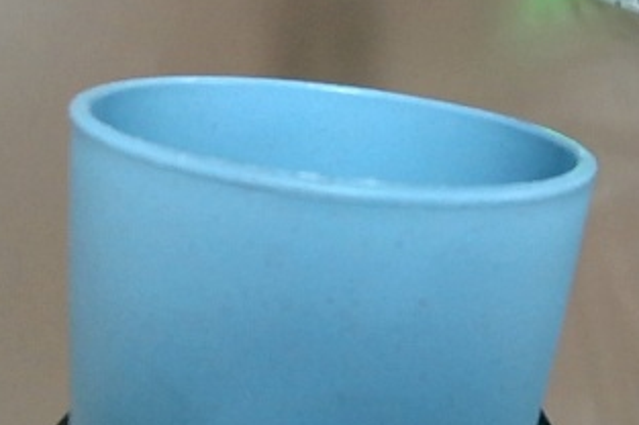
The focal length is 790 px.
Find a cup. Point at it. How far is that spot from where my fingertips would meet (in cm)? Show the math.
Where the fingertips would meet: pixel (309, 416), depth ≈ 16.4 cm
Cup: pixel (323, 270), depth ≈ 8.8 cm
Ahead = object depth - fingertip depth = 8.8 - 16.4 = -7.6 cm
Right of the fingertips ≈ 0.6 cm
Down from the fingertips ≈ -4.5 cm
Total distance = √(ahead² + right² + down²) = √((-7.6)² + 0.6² + (-4.5)²) = 8.9 cm
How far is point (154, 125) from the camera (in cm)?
12.9
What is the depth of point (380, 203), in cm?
8.7
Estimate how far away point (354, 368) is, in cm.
9.2
